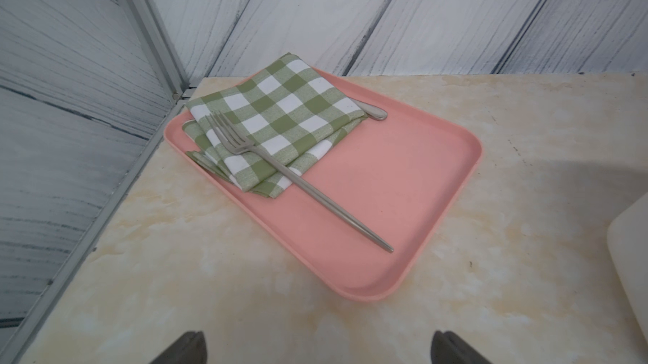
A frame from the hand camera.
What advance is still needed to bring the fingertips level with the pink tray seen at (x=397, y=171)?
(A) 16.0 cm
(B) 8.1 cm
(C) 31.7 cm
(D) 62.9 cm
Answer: A
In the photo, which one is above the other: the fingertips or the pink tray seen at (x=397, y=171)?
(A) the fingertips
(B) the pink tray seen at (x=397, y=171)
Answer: B
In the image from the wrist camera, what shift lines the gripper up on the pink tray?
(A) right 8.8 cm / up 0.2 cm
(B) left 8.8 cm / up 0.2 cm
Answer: A
